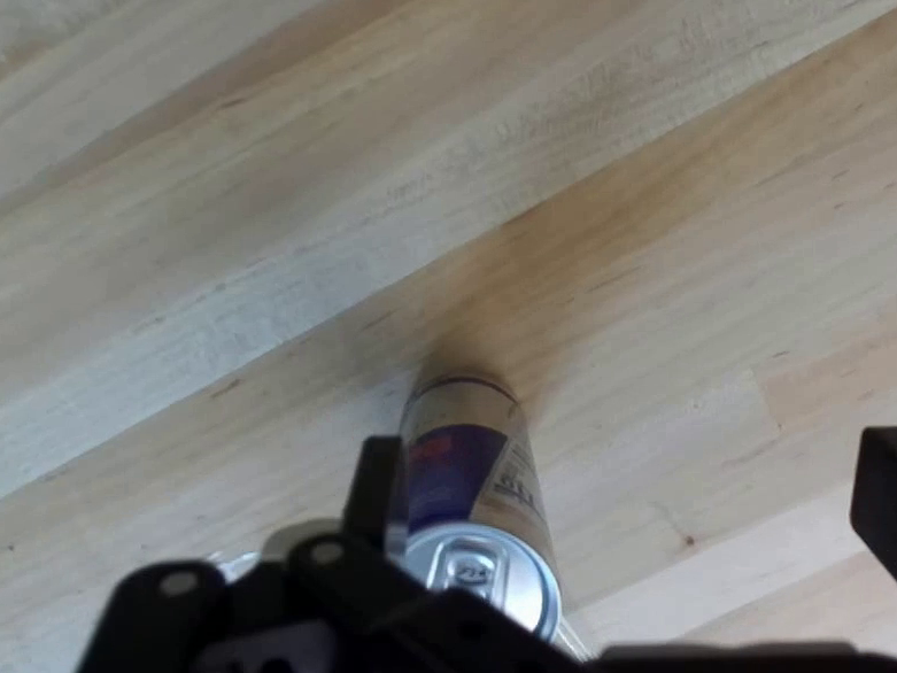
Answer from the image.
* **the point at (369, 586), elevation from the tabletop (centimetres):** 23.3
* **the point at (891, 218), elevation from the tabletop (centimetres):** 0.0
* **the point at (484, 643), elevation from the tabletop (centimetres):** 24.9
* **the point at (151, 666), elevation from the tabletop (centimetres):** 24.8
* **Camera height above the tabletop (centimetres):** 32.5
